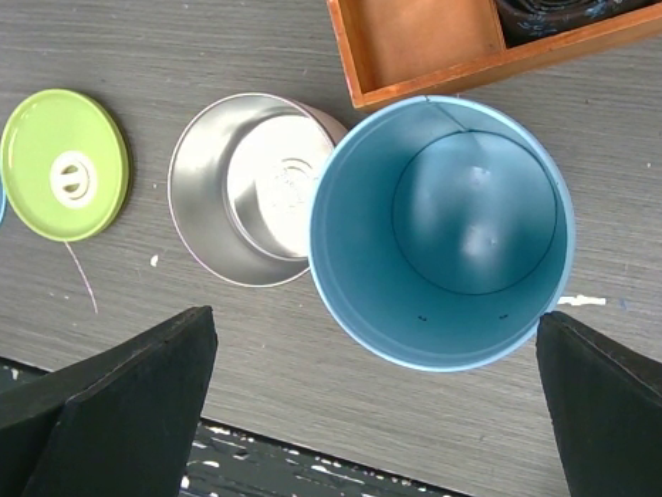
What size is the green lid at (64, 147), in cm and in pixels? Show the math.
Actual size ≈ 11.3 cm
Opposite edges: (64, 90), (64, 240)
Apparent size = 240 − 90 = 150 px
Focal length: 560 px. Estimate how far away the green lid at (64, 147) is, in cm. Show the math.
Depth = focal length × actual size ÷ apparent size = 560 × 11.3 ÷ 150 = 42.2 cm
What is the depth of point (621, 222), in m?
0.339
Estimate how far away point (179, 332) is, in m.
0.126
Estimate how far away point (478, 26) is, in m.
0.343
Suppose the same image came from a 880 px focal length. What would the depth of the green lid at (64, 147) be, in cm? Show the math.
Depth = focal length × actual size ÷ apparent size = 880 × 11.3 ÷ 150 = 66.3 cm
